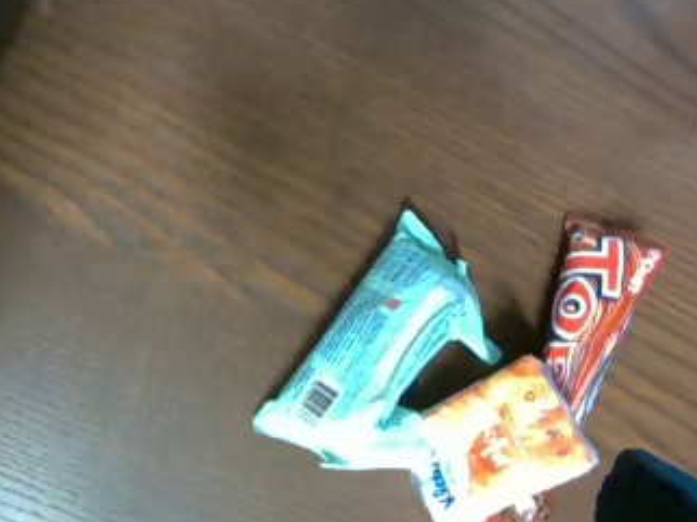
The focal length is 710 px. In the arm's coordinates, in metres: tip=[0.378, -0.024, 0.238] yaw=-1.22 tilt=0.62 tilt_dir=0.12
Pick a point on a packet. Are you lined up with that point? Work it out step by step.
Packet: pixel (412, 310)
Where the gripper would land if it went straight down: (171, 382)
Offset right in the image ≈ 0.104 m
Offset up in the image ≈ 0.034 m
Image right, in the arm's axes = (cos(yaw), sin(yaw)) = (cos(-1.22), sin(-1.22)) = (0.344, -0.939)
Image up, in the arm's axes = (-sin(yaw), cos(yaw)) = (0.939, 0.344)
Move = offset right × image right + offset up × image up = 0.104 × (0.344, -0.939) + 0.034 × (0.939, 0.344) = (0.068, -0.086) m
Goal = tip + move = (0.378, -0.024) + (0.068, -0.086) = (0.446, -0.110) m
Length of the move = √(0.068² + (-0.086)²) = 0.110 m
Lined up (within 0.02 m)? 0.110 ≥ 0.02, so no
